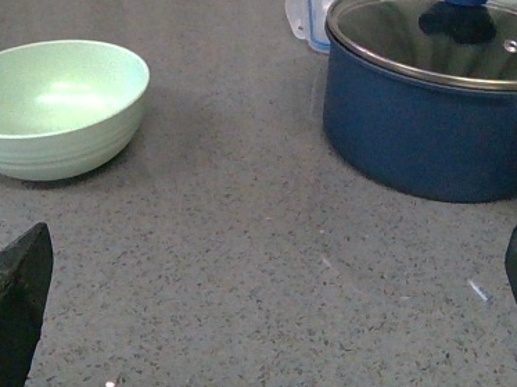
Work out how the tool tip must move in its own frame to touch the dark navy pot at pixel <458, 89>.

right: 4.7 inches; down: 2.7 inches; forward: 7.6 inches

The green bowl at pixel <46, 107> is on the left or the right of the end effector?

left

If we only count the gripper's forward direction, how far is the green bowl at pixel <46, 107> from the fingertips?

11.6 inches

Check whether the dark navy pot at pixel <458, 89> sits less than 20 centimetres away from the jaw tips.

no

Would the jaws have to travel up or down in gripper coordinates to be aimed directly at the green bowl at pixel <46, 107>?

down

